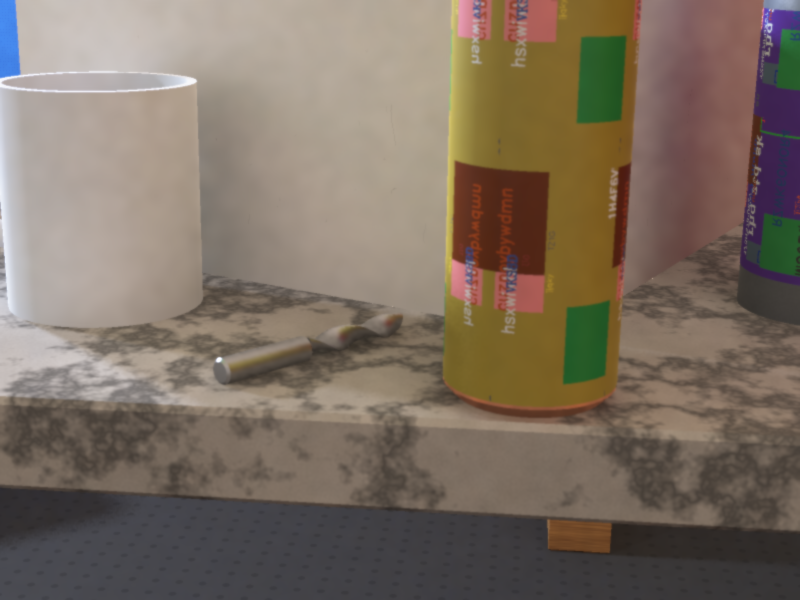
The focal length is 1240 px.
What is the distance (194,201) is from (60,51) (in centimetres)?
12.2

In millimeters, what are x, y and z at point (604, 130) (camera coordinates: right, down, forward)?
(56, -46, 340)

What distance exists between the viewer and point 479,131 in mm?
343

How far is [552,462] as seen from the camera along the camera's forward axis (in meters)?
0.359

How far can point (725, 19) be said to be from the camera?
55.3 centimetres

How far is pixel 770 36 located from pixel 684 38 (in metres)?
0.064

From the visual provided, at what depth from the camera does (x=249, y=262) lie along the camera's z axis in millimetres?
503

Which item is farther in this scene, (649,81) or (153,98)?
(649,81)

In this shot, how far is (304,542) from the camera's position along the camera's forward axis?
207.6cm

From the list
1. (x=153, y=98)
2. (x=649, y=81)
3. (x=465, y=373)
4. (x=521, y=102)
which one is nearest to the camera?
(x=521, y=102)

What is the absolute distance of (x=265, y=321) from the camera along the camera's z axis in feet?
1.481

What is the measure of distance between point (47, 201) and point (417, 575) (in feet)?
5.315

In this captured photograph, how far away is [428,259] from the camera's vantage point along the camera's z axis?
459mm

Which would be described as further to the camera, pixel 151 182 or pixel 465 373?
pixel 151 182

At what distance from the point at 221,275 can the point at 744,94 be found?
269 millimetres

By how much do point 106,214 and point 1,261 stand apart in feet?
0.401

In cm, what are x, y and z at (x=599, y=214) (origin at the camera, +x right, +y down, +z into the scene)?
(5.6, -2.4, 34.6)

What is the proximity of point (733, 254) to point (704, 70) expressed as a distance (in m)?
0.085

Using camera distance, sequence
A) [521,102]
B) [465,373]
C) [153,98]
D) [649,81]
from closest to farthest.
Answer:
[521,102]
[465,373]
[153,98]
[649,81]

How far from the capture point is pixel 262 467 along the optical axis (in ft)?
1.209

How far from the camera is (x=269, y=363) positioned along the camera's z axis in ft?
1.287

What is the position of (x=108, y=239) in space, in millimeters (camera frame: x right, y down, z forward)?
(-102, -21, 433)

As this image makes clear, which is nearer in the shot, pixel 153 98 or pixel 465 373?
pixel 465 373
